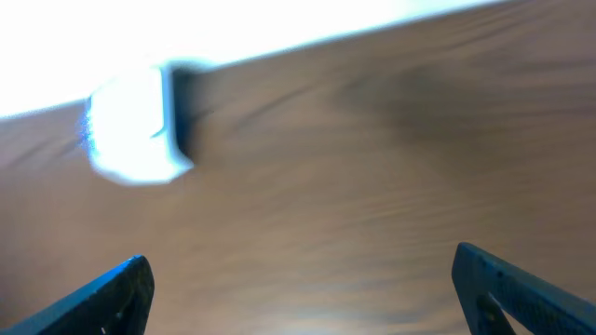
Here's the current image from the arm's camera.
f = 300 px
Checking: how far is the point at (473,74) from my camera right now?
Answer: 0.338 m
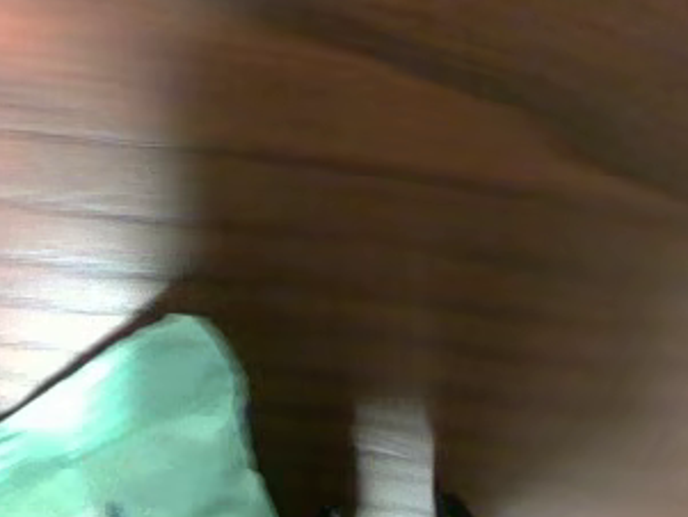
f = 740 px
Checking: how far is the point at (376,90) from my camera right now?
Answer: 0.080 m
